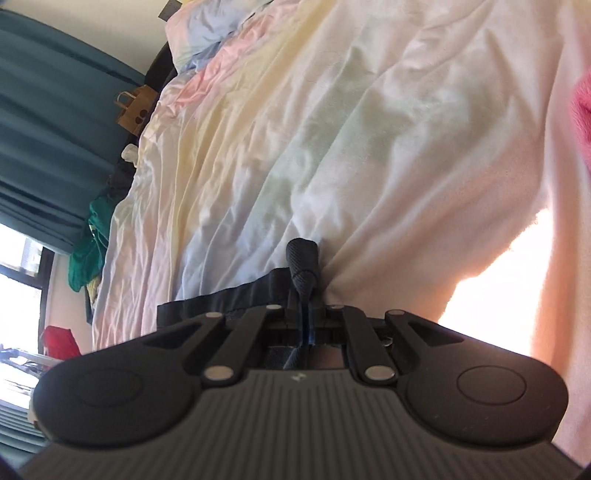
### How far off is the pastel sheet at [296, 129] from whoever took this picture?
Somewhere near 23.9 centimeters.

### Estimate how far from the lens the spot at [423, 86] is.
Maybe 15.3 centimeters.

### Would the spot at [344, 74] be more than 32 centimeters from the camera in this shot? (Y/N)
N

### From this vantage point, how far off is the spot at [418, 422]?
Approximately 3.9 centimeters.

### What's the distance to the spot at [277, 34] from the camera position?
Looks like 34.3 centimeters.

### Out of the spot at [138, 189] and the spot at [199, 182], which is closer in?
The spot at [199, 182], it seems.

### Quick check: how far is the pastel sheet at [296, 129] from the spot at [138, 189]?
45.9 centimeters or so.

